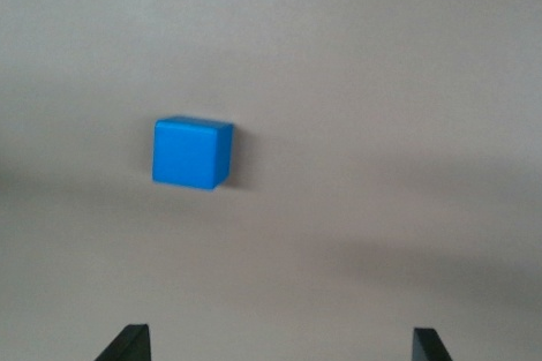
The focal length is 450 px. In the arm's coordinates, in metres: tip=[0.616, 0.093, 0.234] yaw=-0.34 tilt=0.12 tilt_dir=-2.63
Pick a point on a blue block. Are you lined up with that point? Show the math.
Blue block: at (190, 145)
Where the gripper would land: (321, 189)
Offset right in the picture ≈ -0.099 m
Offset up in the picture ≈ 0.046 m
Picture right, in the arm's axes = (cos(yaw), sin(yaw)) = (cos(-0.34), sin(-0.34)) = (0.943, -0.333)
Picture up, in the arm's axes = (-sin(yaw), cos(yaw)) = (0.333, 0.943)
Move = offset right * picture right + offset up * picture up = -0.099 * (0.943, -0.333) + 0.046 * (0.333, 0.943) = (-0.078, 0.076) m
Goal = tip + move = (0.616, 0.093) + (-0.078, 0.076) = (0.538, 0.169) m
Distance to move = sqrt((-0.078)^2 + 0.076^2) = 0.109 m
Lined up (within 0.02 m)? 0.109 >= 0.02, so no
